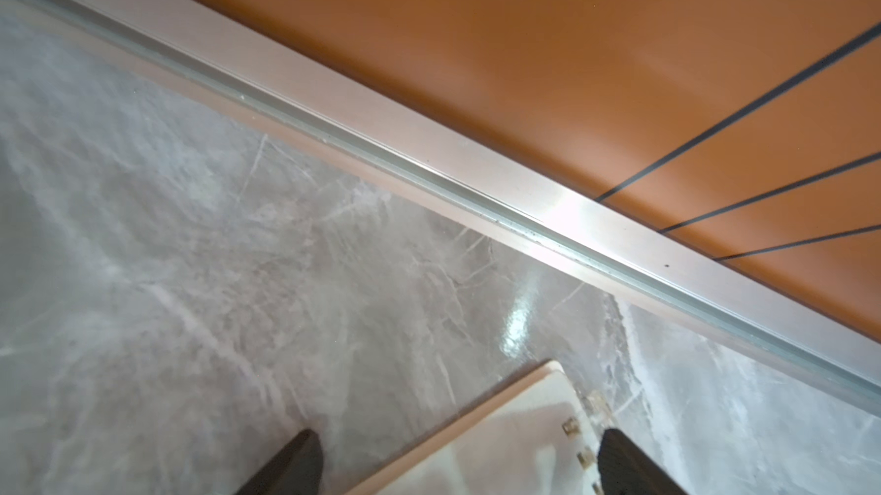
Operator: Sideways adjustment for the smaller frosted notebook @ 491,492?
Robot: 0.009 metres to the right
